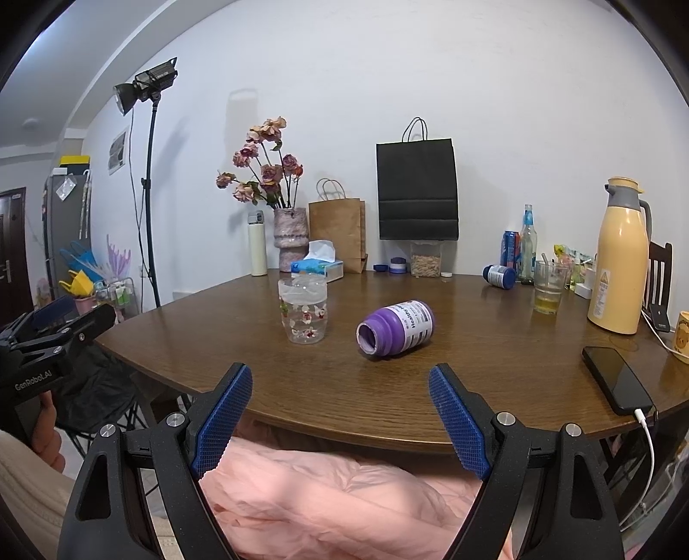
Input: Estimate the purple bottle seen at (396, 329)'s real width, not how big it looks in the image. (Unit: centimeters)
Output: about 6.2 cm
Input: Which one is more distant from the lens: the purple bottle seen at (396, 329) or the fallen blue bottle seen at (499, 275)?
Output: the fallen blue bottle
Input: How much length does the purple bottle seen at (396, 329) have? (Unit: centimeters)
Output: about 10.7 cm
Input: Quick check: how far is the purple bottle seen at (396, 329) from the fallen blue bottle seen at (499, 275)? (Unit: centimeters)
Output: about 50.5 cm
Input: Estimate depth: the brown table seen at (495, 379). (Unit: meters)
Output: about 0.258 m
